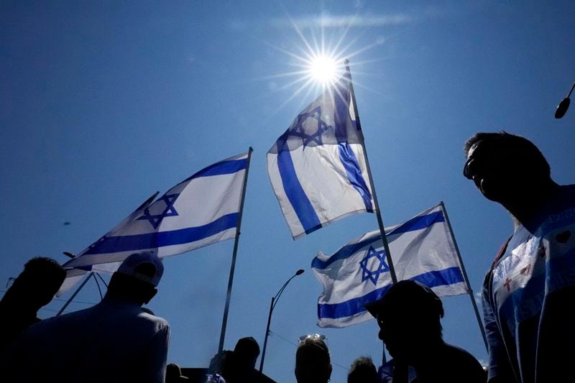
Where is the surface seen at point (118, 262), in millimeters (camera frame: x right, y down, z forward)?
(-3173, 1334, 7344)

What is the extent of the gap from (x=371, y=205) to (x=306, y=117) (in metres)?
2.20

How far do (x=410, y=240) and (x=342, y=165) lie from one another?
3645 mm

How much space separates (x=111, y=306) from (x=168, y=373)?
2893 millimetres

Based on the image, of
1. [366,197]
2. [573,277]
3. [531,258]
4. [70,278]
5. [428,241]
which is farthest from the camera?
[428,241]

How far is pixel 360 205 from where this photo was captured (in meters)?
6.60

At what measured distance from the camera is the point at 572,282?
125 cm

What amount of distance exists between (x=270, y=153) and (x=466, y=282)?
17.4ft

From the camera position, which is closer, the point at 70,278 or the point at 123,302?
the point at 123,302

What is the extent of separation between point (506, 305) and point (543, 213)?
1.29 ft

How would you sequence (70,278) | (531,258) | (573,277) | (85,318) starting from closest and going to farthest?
(573,277) → (531,258) → (85,318) → (70,278)

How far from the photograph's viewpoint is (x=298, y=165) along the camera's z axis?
7.57m

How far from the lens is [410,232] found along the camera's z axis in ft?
32.2

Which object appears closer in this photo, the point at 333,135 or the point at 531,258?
the point at 531,258

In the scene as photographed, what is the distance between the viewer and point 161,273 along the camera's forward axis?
3004 mm

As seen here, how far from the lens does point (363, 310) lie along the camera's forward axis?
9.43 meters

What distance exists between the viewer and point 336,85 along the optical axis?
7.68 meters

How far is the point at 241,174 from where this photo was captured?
820 cm

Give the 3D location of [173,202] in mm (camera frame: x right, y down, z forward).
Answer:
(-2338, 221, 8039)

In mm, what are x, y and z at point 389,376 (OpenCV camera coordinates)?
(1507, 2737, 5805)

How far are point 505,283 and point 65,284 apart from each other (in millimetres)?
8565

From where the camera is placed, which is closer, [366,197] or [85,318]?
[85,318]

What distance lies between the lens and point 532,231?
1562mm
